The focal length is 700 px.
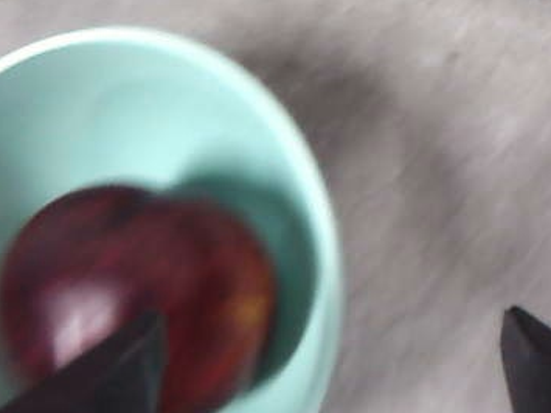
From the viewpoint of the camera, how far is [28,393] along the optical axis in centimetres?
9.7

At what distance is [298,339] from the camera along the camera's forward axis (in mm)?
173

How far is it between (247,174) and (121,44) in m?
0.05

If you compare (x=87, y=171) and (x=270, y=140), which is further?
(x=87, y=171)

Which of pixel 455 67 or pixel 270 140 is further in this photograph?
pixel 455 67

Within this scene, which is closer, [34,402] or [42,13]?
[34,402]

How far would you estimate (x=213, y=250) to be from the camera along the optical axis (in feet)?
0.53

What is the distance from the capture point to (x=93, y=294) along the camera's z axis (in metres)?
0.15

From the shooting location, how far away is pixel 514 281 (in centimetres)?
18.0

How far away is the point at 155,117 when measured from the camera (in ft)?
0.61

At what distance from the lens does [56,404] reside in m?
0.09

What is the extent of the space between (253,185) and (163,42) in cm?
4.8

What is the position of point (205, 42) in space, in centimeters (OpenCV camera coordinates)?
(-2.2, -5.1, 21.9)

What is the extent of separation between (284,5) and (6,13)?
0.10 m

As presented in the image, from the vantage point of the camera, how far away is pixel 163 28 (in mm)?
224

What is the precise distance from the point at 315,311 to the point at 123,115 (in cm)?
7.6

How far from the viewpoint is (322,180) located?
0.657 feet

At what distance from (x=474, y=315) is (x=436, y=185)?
36mm

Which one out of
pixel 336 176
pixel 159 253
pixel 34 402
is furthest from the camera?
pixel 336 176

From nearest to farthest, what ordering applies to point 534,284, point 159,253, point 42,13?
point 159,253 → point 534,284 → point 42,13

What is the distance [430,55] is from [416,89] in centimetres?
1.1

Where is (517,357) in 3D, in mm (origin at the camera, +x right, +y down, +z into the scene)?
(39, 24, 111)

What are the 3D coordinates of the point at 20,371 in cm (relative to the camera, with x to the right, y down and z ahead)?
(-5.4, 3.5, 15.8)
